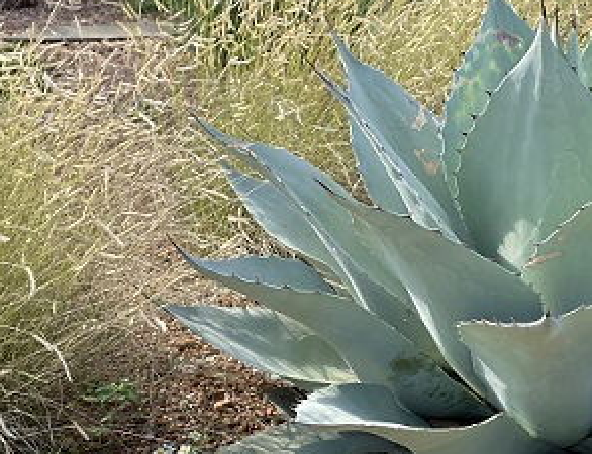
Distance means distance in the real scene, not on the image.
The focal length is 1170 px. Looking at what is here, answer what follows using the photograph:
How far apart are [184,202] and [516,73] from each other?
121 centimetres

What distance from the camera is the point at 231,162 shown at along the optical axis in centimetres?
309

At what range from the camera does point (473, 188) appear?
1967 millimetres

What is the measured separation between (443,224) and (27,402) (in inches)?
33.2

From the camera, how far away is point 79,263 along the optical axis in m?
2.22

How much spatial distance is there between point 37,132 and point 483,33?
0.89 meters

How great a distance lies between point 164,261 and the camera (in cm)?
267

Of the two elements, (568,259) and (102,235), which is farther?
(102,235)

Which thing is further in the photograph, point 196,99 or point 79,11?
point 79,11

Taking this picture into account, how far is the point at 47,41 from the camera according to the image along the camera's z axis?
642 cm

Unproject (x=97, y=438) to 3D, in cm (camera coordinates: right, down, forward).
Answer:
(-39, 42, 234)

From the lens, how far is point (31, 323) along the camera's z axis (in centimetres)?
220

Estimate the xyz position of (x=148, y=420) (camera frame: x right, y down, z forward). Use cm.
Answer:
(-30, 39, 237)

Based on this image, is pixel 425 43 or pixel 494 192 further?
pixel 425 43

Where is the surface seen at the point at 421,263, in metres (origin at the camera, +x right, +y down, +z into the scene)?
(0.19, 0.05, 1.77)

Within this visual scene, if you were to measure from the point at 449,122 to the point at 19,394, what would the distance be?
0.94 m

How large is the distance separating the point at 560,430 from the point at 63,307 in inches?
38.7

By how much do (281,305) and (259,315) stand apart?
31cm

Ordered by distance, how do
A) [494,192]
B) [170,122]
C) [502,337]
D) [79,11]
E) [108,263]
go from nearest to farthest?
[502,337]
[494,192]
[108,263]
[170,122]
[79,11]

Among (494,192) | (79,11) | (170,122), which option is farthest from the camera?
(79,11)

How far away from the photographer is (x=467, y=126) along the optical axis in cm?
215

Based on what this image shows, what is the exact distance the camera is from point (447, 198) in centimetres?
208

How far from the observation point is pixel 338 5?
13.1 ft
